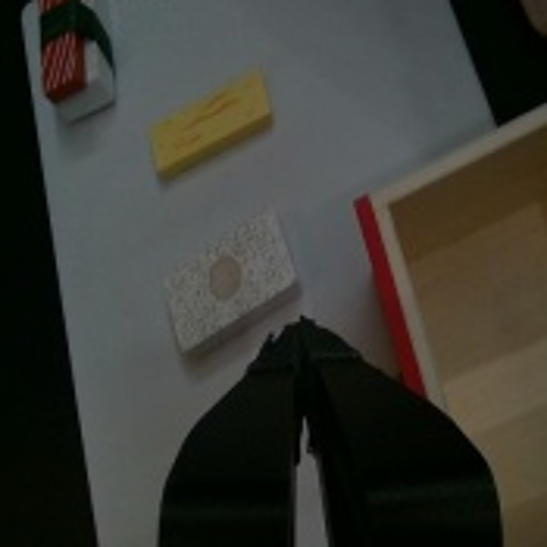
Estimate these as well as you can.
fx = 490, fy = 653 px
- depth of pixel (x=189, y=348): 10.4 inches
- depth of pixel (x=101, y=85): 12.6 inches
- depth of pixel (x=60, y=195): 13.0 inches
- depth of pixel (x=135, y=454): 10.9 inches
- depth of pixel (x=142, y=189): 12.4 inches
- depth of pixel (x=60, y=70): 12.1 inches
